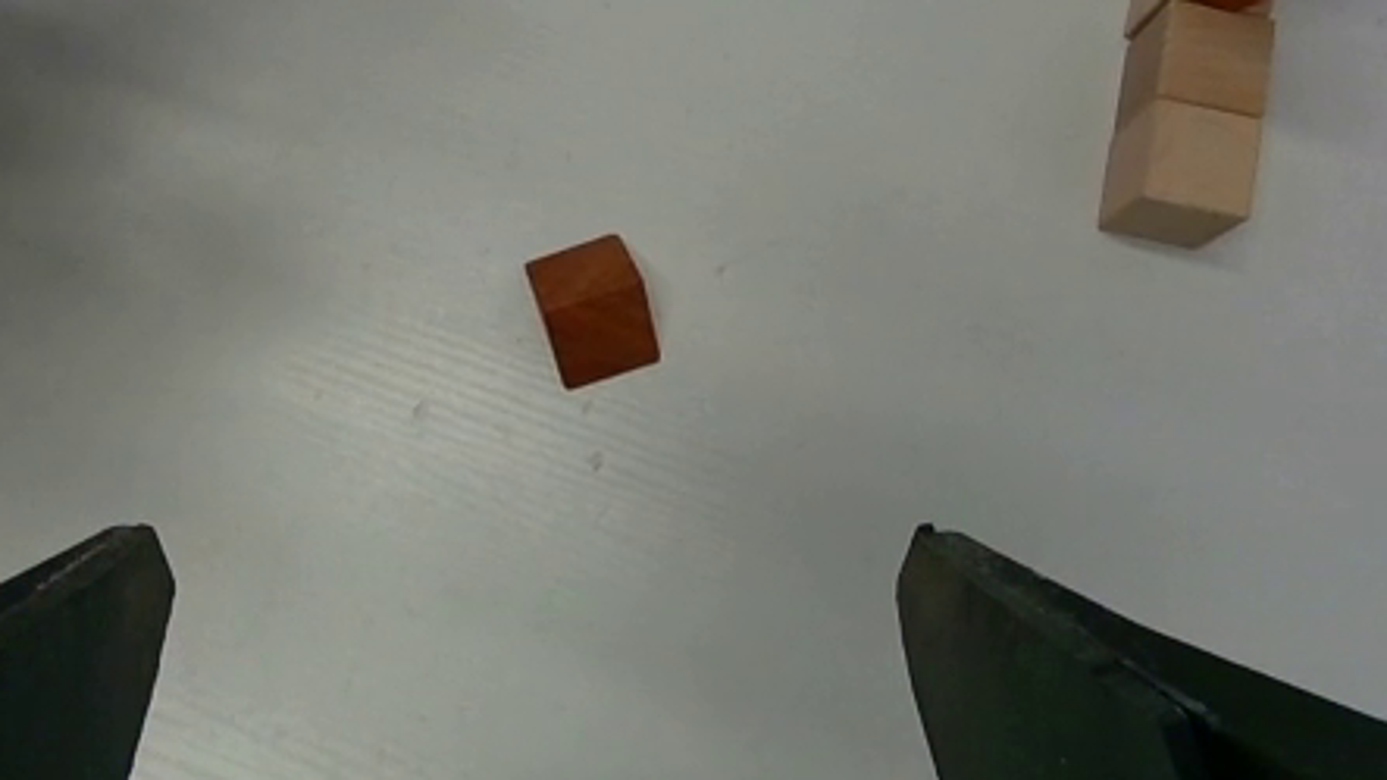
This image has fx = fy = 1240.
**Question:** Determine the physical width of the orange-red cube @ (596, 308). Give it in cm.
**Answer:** approx. 3.0 centimetres

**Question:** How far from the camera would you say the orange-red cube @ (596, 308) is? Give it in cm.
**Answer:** approx. 34.4 centimetres

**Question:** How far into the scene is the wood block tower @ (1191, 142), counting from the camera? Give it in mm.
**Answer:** approx. 333 millimetres

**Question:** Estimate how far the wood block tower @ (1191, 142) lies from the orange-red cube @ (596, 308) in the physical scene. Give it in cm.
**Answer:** approx. 16.8 centimetres

